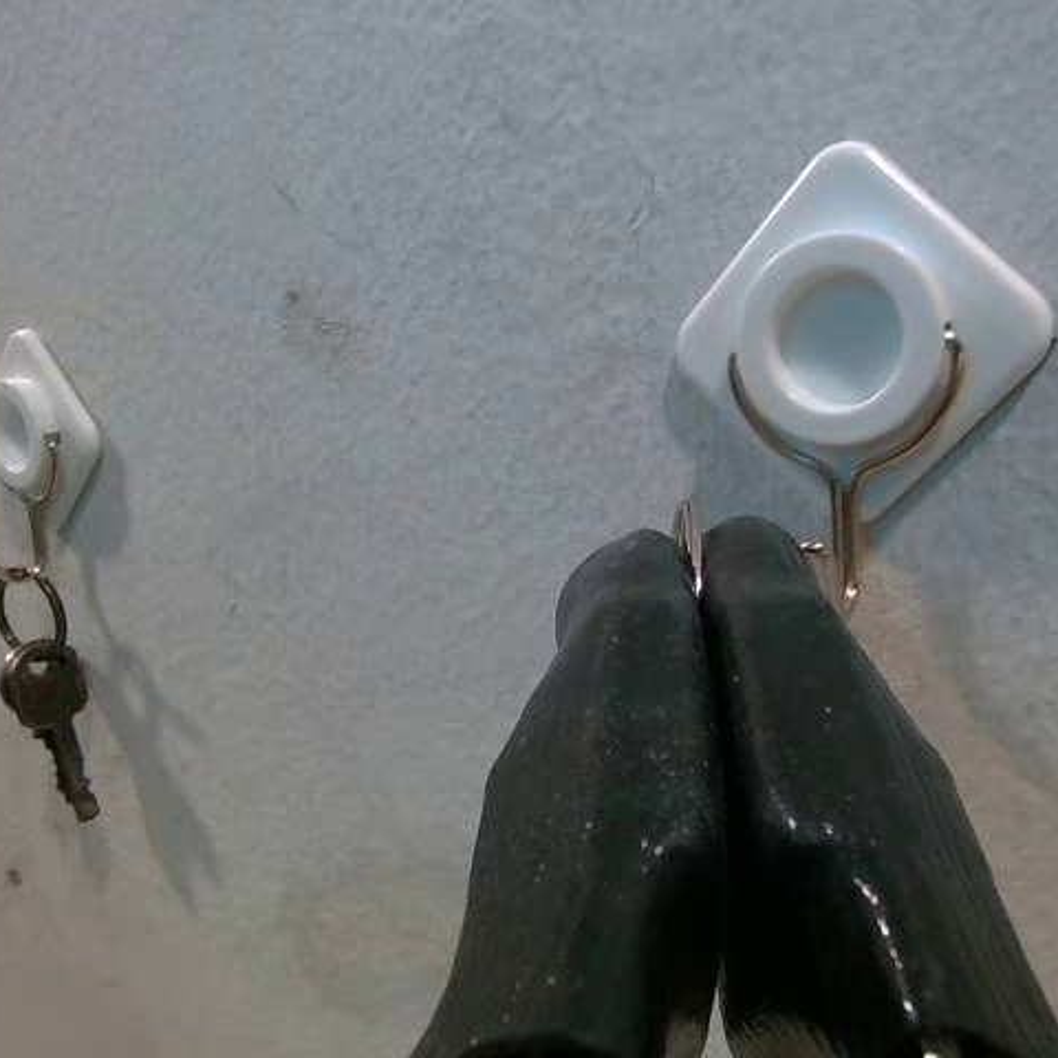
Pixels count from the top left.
What's farther from the viewpoint: the key @ (45, 677) or the white square wall hook @ (827, 314)?
the key
Let's figure out how wide the white square wall hook @ (827, 314) is. Answer in mm.
roughly 41 mm
